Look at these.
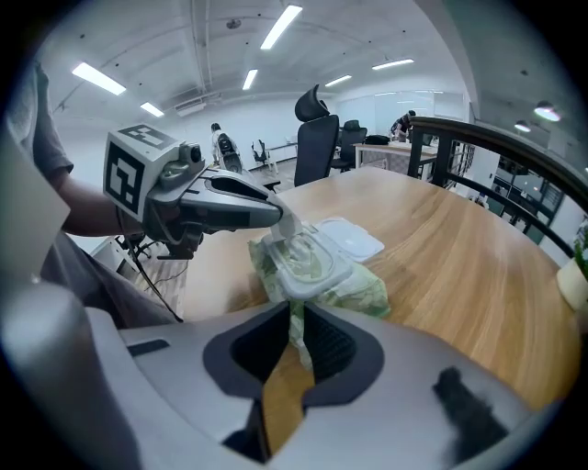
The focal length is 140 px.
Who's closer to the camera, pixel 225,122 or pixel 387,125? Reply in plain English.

Between pixel 225,122 and pixel 387,125, the one more in the foreground is pixel 387,125.

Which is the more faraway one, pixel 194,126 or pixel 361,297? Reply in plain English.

Measured from the camera, the farther of pixel 194,126 and pixel 361,297 is pixel 194,126.

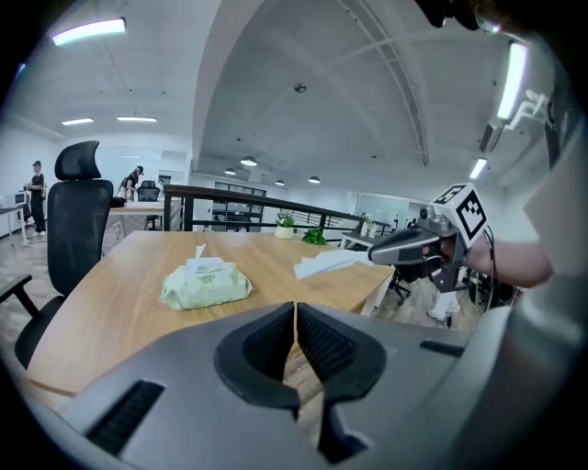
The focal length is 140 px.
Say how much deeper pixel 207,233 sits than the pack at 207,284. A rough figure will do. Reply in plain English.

Depth-wise, pixel 207,233 exceeds the pack at 207,284 by 19 inches.

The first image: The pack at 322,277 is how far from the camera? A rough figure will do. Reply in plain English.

The pack at 322,277 is at a depth of 5 inches.

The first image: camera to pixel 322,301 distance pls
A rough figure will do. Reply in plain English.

The range from the camera to pixel 322,301 is 4 inches.

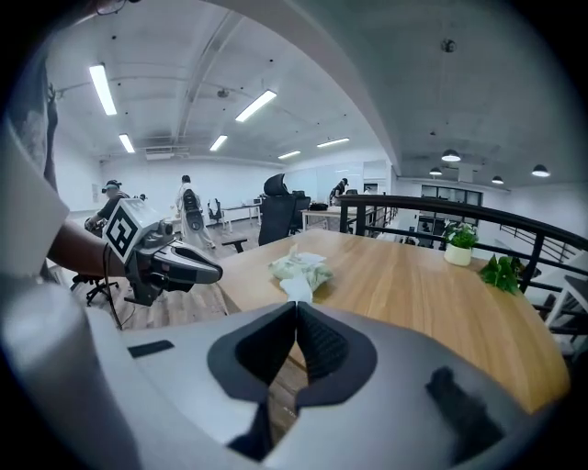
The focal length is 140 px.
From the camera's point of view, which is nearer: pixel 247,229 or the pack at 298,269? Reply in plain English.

The nearer to the camera, of pixel 247,229 and the pack at 298,269, is the pack at 298,269.

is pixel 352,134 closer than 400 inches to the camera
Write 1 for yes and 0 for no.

1

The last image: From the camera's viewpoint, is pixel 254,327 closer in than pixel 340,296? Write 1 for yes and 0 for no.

1

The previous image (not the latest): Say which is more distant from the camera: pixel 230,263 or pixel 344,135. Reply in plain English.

Given pixel 230,263 and pixel 344,135, the farther one from the lens is pixel 344,135.

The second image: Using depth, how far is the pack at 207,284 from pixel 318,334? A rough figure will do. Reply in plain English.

In the real scene, the pack at 207,284 and pixel 318,334 are separated by 9 inches, point to point.

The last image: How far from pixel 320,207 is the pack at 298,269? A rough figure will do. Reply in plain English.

The distance separating the pack at 298,269 and pixel 320,207 is roughly 79 inches.

